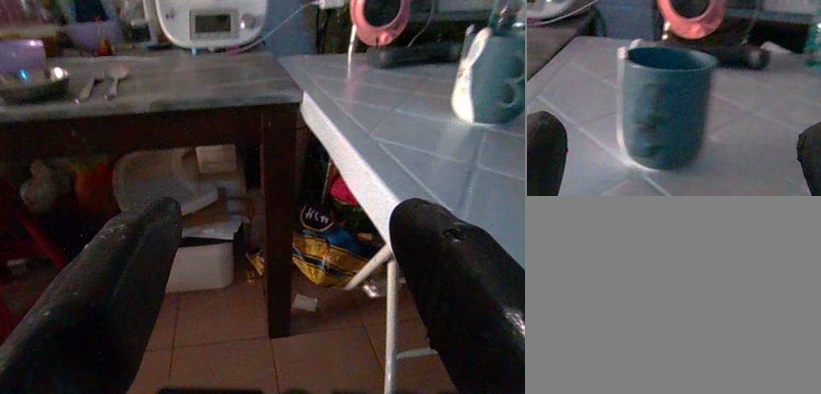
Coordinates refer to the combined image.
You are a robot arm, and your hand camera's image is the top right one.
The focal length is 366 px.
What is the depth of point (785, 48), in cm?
86.3
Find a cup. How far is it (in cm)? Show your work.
Pixel: (664, 107)
Endpoints: (621, 100), (706, 115)
Size in pixels = sqrt((706 - 621)^2 + (115 - 100)^2) = 86 px
Actual size: about 7.2 cm
Distance = focal length * actual size / size in pixels = 366 * 7.2 / 86 = 30.6 cm
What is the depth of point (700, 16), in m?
0.74
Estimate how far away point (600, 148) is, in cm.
37.1
